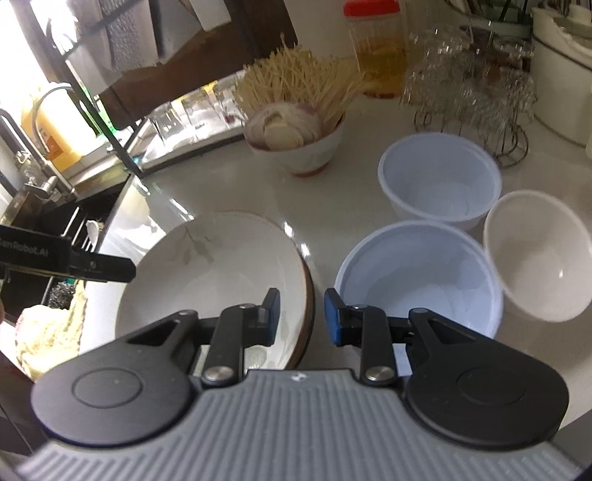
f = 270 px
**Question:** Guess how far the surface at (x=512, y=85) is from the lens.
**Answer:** Around 18.4 cm.

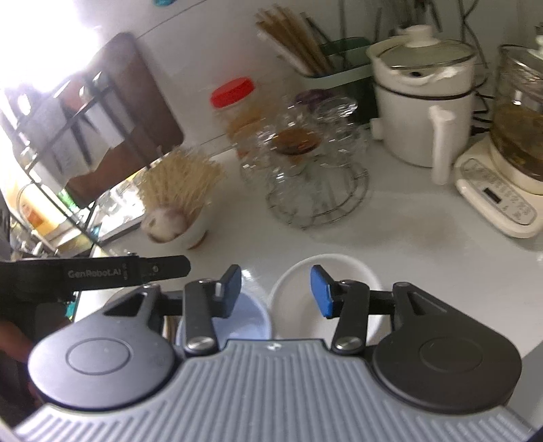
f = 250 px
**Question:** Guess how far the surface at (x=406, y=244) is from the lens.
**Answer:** Around 28.8 cm.

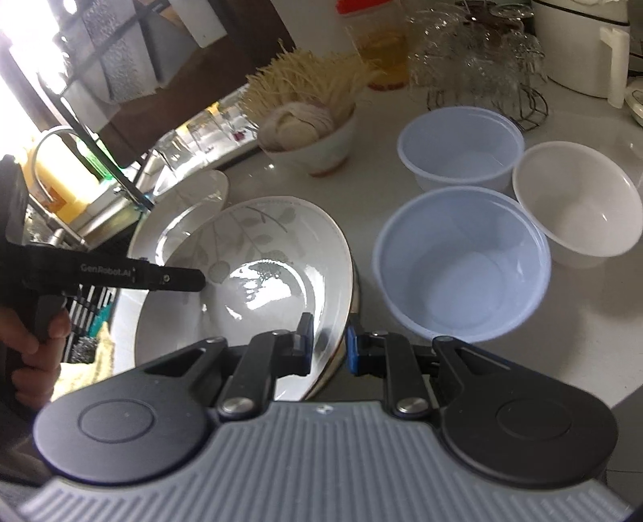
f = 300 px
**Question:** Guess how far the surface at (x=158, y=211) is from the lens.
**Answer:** Around 40.8 cm.

